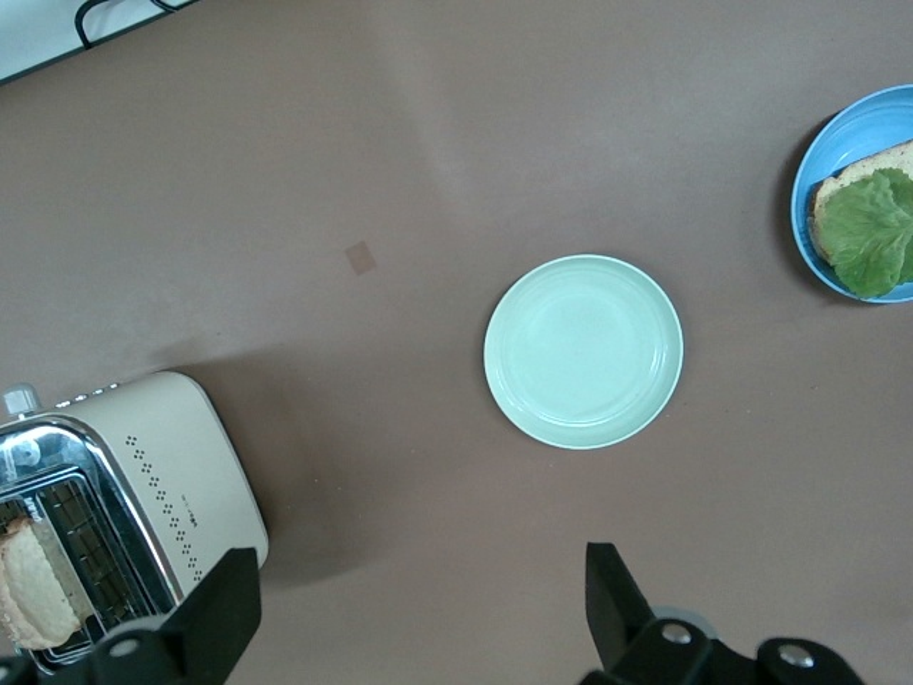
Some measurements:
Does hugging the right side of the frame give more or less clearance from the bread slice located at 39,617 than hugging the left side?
more

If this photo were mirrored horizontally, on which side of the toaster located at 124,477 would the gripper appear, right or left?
left

